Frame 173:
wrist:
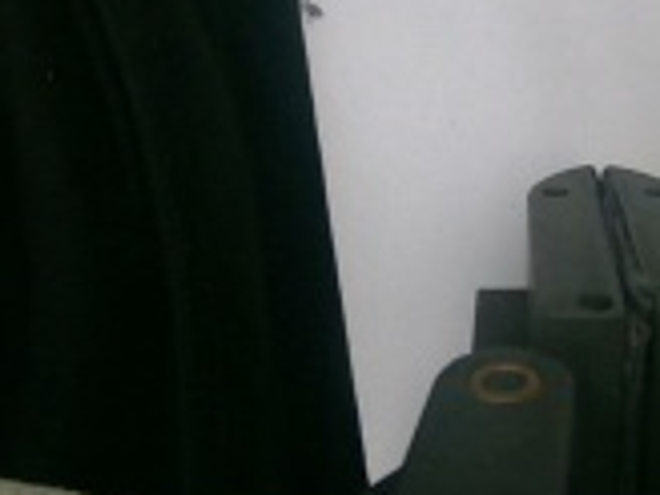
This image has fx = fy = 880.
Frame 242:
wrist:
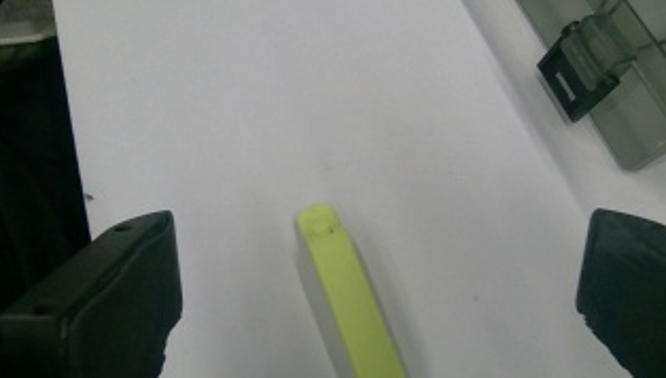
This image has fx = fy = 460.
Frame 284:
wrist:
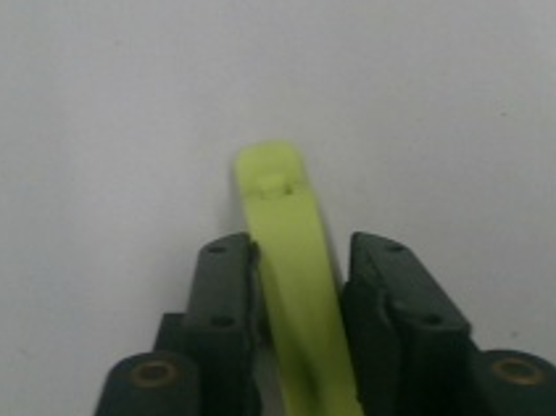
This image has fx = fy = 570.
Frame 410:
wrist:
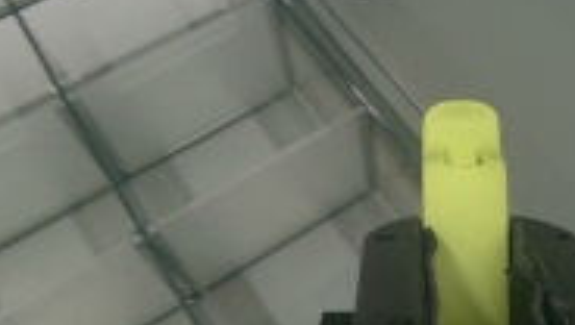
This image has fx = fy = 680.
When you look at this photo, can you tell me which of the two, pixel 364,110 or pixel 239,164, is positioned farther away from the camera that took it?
pixel 239,164

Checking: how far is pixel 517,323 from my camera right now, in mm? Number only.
81

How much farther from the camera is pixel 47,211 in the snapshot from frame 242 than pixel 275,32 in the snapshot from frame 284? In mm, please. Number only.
89

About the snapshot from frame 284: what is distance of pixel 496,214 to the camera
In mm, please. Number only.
118

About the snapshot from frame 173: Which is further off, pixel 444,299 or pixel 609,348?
pixel 444,299

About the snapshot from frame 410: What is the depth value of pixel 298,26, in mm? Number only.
198

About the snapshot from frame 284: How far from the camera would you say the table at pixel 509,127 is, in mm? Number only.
122

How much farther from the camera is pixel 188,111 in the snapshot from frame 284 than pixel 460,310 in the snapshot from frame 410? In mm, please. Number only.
35

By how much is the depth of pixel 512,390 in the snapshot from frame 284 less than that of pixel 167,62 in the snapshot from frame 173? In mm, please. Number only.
125

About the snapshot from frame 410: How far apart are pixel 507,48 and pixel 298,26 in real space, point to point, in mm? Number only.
76

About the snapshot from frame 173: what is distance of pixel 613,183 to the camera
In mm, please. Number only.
91

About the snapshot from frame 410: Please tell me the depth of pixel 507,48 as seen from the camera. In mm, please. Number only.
226

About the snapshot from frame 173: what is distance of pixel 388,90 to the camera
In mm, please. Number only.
121

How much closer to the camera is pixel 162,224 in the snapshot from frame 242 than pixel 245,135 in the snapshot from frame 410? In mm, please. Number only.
137

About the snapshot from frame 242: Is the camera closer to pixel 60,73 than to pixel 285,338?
Nope

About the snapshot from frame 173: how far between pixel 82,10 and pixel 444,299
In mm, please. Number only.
113

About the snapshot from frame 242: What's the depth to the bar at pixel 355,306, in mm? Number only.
141

